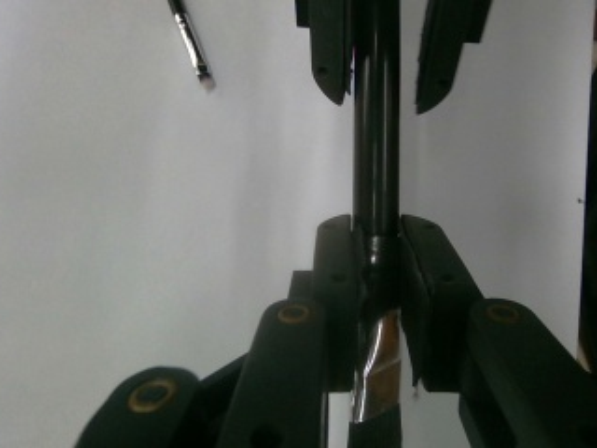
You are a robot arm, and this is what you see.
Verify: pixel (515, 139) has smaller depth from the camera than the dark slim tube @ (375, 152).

no

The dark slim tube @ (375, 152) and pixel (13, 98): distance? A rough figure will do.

17 cm

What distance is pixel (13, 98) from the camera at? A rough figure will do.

19 cm

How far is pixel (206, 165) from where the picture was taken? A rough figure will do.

18 cm

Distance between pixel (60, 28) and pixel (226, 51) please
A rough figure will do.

7 cm

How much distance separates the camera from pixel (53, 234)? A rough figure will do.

17 cm

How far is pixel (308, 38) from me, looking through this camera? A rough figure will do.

18 cm

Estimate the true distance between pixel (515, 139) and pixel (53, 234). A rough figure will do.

20 cm

